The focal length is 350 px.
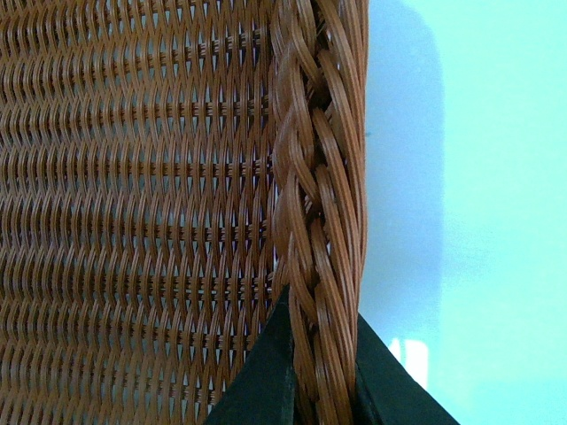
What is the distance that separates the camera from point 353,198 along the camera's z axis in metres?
0.074

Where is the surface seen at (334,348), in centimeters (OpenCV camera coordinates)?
(1.0, 2.6, 6.8)

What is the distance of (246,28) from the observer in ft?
0.469

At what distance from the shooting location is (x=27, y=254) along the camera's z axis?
6.32 inches

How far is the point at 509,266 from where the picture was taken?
13.8 cm

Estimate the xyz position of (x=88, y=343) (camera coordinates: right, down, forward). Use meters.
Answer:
(-0.086, 0.056, 0.153)

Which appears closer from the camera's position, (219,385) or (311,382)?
(311,382)

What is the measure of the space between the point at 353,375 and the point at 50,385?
0.152 m

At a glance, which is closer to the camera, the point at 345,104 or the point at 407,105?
the point at 345,104

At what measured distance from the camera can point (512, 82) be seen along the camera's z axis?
14.2cm

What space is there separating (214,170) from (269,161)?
2.3cm

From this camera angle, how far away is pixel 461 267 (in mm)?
140

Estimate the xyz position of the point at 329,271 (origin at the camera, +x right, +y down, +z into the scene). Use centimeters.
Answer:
(0.9, 1.1, 7.0)

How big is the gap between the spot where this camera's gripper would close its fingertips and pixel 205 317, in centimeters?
5.7

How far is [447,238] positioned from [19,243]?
0.623ft

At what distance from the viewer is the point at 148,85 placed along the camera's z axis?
15.1 centimetres

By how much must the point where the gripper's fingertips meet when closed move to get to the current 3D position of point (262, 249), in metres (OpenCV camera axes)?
(-0.016, -0.010, 0.039)

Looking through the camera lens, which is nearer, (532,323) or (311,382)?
(311,382)

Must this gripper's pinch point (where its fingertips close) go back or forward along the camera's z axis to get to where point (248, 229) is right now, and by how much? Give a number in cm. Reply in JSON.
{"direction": "forward", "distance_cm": 3.9}

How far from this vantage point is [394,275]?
0.144 meters

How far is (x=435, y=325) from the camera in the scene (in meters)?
0.140

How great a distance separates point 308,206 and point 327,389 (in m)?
0.037

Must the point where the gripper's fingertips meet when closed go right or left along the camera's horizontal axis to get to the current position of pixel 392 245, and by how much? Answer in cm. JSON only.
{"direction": "right", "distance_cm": 3.7}

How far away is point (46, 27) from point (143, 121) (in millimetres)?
71

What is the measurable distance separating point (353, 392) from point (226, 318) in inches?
3.04
